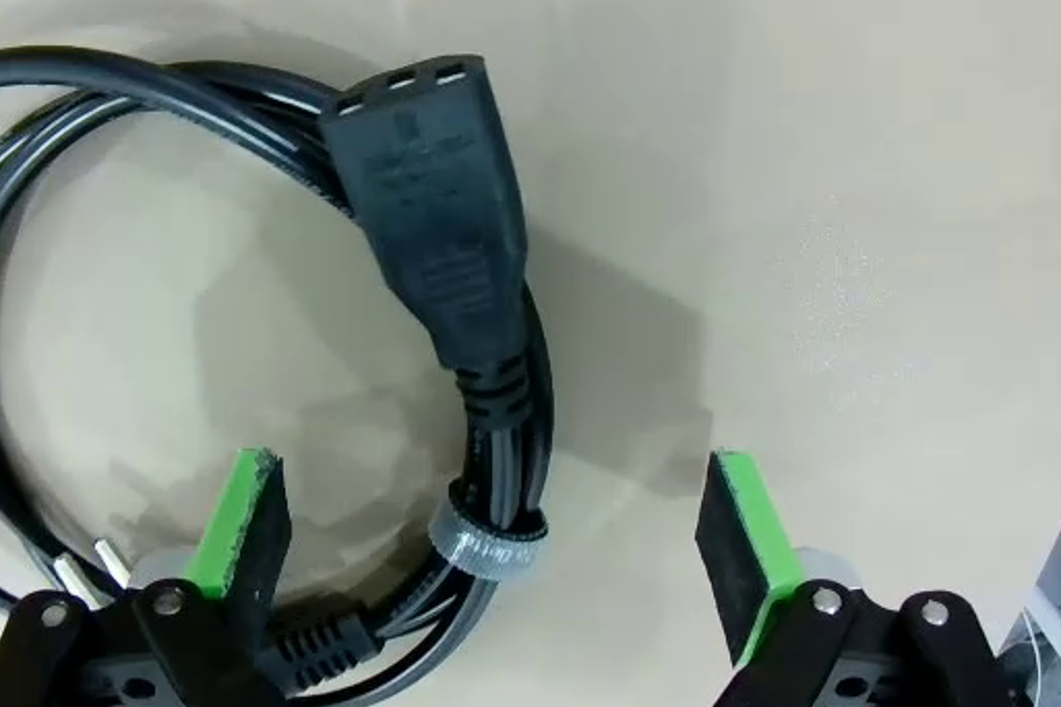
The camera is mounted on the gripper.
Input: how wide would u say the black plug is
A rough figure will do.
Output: 2 cm
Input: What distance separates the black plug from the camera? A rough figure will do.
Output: 9 cm
